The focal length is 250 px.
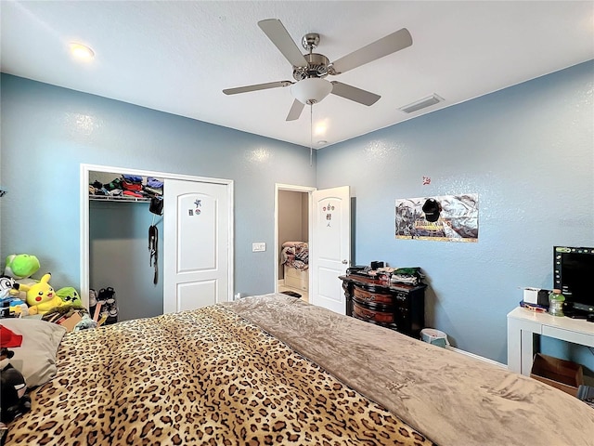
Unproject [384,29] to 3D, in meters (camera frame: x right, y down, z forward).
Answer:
(0.61, -1.33, 1.76)

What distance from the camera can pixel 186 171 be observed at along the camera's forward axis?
3.22 meters

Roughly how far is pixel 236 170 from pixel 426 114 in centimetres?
255

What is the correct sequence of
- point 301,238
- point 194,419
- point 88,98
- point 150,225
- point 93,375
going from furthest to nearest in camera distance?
1. point 301,238
2. point 150,225
3. point 88,98
4. point 93,375
5. point 194,419

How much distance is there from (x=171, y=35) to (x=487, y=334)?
3.85 metres

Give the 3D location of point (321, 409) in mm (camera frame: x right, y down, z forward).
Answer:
(92, 699, 957)

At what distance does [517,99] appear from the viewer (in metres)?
2.42

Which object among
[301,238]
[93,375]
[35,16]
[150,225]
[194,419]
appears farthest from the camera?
[301,238]

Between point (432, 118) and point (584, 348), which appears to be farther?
point (432, 118)

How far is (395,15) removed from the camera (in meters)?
1.63

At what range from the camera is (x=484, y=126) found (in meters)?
2.63

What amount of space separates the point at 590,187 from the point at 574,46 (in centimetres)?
109

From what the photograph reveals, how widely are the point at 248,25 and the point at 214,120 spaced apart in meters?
1.73

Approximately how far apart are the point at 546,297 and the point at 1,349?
3.56m

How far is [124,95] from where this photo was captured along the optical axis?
8.65 feet

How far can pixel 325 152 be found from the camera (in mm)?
4383

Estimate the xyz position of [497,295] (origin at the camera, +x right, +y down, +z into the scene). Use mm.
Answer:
(2006, 718, 2541)

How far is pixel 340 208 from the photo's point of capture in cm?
385

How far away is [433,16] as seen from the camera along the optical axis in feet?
5.38

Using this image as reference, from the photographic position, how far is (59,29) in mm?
1742

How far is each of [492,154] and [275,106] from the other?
7.64ft

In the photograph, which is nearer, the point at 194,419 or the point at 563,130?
the point at 194,419
